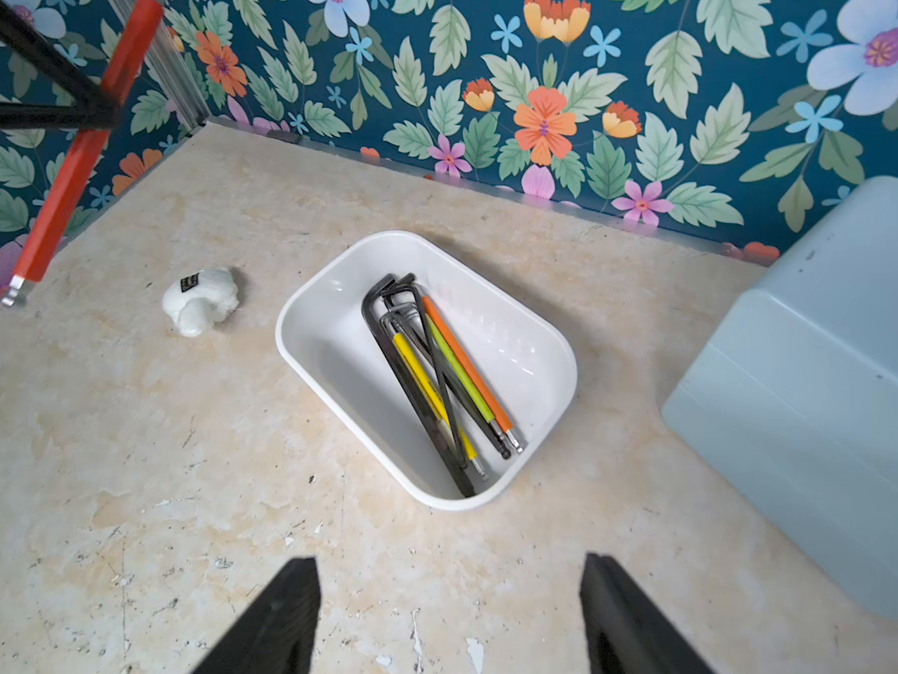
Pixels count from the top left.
the pale blue cube-shaped box at <852, 398> left or right of hand ... right
TCP to the pale blue cube-shaped box at <852, 398> along tool axis ... 118mm
